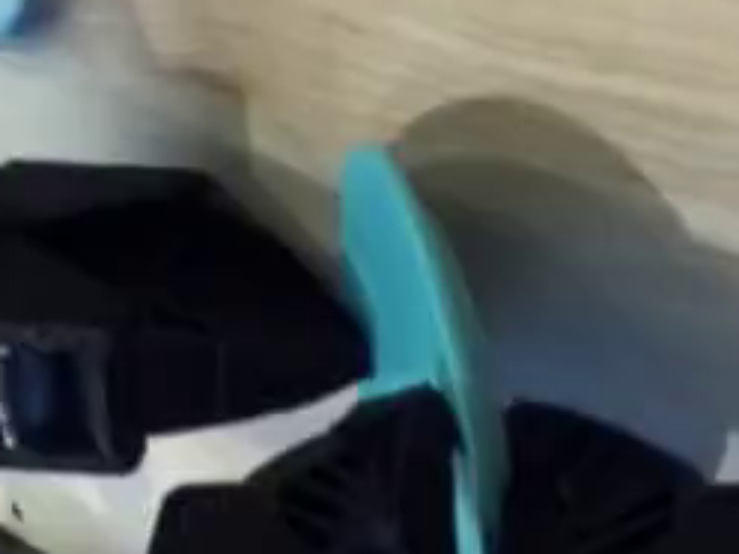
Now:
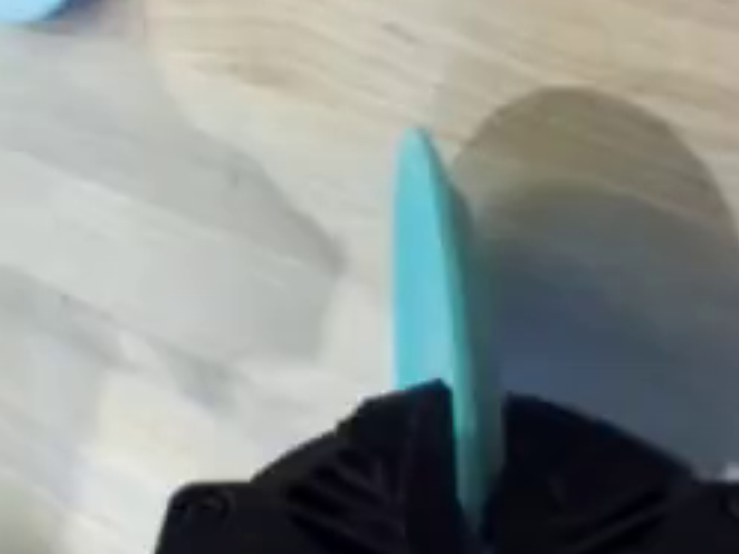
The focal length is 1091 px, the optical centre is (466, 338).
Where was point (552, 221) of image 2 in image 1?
[534, 216]
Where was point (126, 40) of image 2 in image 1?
[86, 51]
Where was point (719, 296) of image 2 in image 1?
[722, 289]
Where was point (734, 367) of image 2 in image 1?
out of view
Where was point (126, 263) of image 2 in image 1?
hidden
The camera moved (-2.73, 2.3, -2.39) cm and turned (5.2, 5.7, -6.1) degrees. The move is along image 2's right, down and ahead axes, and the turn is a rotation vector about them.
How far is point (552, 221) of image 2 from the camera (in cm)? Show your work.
Match in image 1: (534, 216)
Lens distortion: small
With the camera's turn undone = (534, 216) rotated by (-5.2, -5.7, 6.1) degrees = (433, 318)
Parallax in x = 433 - 552 = -119 px
Pixels from centre = 433 - 466 = -33 px
Depth = (focal length * move right - pixels from centre * move ahead) / parallax = (1091 * (-2.73) - (-33) * (-2.39)) / (-119) = (-2978.43 - 78.87) / (-119) = -3057.3 / (-119) = 25.7 cm
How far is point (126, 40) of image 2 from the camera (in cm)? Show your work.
Match in image 1: (86, 51)
Lens distortion: small
With the camera's turn undone = (86, 51) rotated by (-5.2, -5.7, 6.1) degrees = (-2, 101)
Parallax in x = -2 - 126 = -128 px
Pixels from centre = -2 - 466 = -468 px
Depth = (focal length * move right - pixels from centre * move ahead) / parallax = (1091 * (-2.73) - (-468) * (-2.39)) / (-128) = (-2978.43 - 1118.52) / (-128) = -4096.95 / (-128) = 32.0 cm
